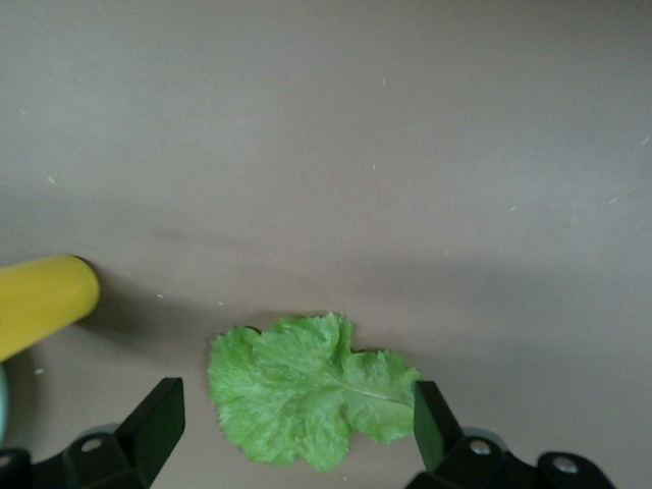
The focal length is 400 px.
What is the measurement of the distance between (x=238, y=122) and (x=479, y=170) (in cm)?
16.8

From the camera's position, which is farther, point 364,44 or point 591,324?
point 591,324

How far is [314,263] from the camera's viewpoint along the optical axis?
0.279 m

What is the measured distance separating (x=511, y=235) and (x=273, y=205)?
17.0cm

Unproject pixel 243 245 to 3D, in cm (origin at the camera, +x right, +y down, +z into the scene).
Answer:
(-5.9, -0.1, 27.6)

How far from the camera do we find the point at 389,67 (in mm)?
262

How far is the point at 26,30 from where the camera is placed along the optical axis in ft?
0.829

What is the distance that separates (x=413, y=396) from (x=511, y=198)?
158mm

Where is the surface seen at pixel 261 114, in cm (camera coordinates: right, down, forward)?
(-4.5, -8.8, 26.4)

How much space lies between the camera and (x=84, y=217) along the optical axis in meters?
0.270

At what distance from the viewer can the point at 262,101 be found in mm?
263

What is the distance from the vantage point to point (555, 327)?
290 millimetres

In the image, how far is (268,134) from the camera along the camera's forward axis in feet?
0.873

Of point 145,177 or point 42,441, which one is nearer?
point 145,177

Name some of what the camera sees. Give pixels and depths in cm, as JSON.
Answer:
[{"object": "leaf", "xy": [306, 392], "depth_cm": 28.4}]

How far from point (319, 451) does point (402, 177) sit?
0.199 metres

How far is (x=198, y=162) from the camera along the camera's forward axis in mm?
267
